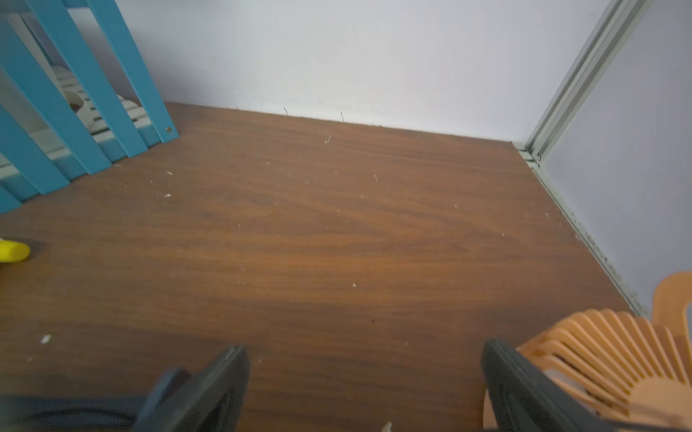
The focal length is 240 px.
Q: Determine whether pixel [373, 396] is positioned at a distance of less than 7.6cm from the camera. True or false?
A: False
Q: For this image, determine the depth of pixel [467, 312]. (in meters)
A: ~0.198m
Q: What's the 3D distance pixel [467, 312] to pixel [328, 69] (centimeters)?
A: ~35.7cm
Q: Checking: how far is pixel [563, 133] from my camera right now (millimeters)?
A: ~378mm
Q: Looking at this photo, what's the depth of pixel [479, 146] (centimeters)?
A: ~39.6cm
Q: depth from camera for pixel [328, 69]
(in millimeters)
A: ~369mm
